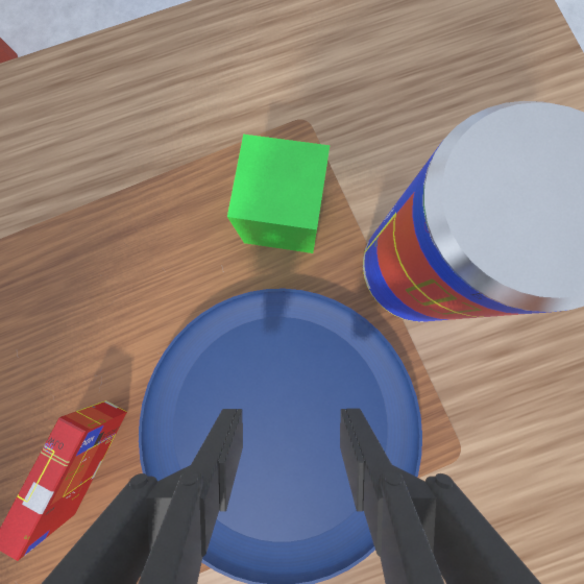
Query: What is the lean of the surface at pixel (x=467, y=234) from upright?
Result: around 90 degrees
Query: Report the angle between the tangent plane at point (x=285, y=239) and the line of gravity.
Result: around 0 degrees
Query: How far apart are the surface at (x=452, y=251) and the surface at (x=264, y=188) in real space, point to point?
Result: around 0.104 m
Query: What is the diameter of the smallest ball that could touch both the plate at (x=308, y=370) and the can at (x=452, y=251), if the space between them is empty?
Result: around 0.015 m
